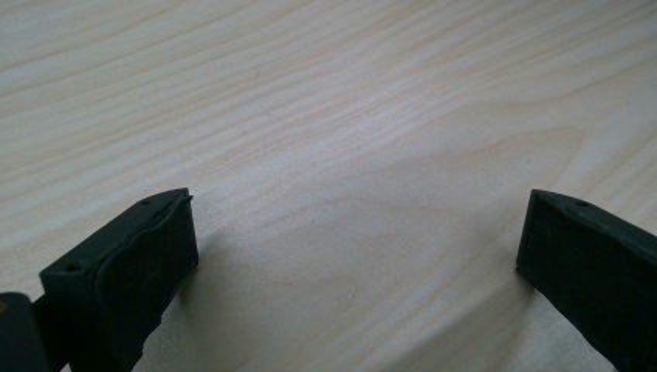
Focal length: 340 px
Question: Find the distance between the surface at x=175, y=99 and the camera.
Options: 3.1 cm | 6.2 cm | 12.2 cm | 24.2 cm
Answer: 12.2 cm

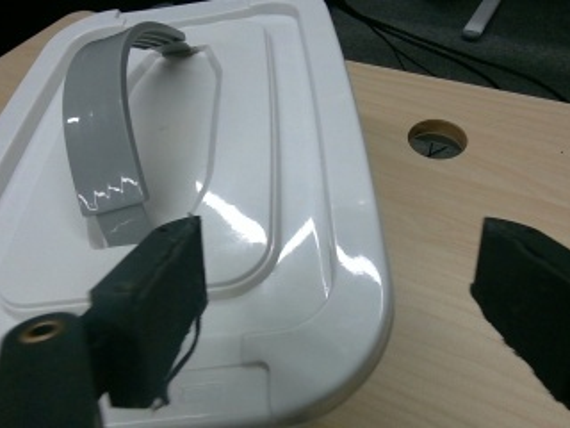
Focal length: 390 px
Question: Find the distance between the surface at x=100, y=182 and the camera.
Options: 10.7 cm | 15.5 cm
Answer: 15.5 cm

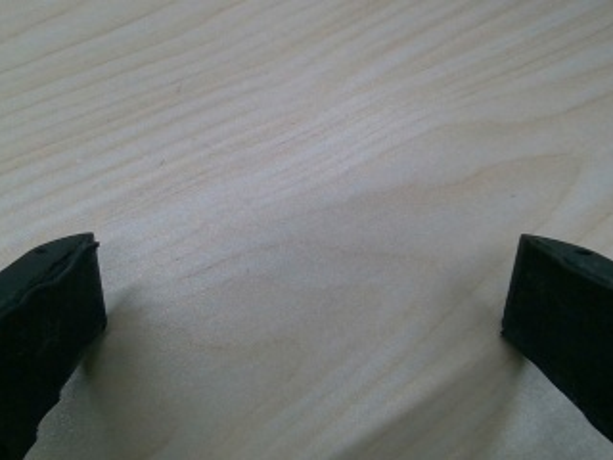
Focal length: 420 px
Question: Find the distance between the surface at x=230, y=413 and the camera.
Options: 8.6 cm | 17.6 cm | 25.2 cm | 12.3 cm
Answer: 8.6 cm

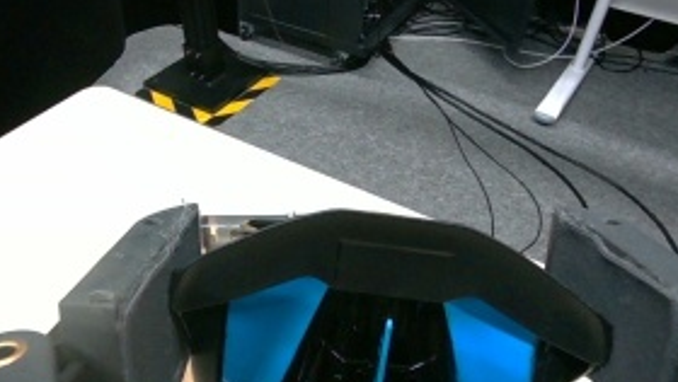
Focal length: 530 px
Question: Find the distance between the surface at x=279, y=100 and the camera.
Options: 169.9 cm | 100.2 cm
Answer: 169.9 cm

